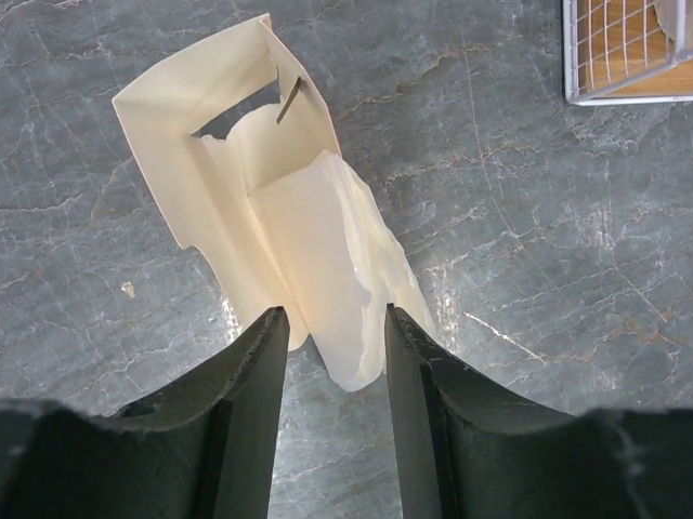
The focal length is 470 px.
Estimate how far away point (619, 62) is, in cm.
27.1
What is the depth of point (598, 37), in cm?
27.1
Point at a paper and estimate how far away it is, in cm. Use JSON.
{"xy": [264, 200], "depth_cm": 25.0}
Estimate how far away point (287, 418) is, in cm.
28.8
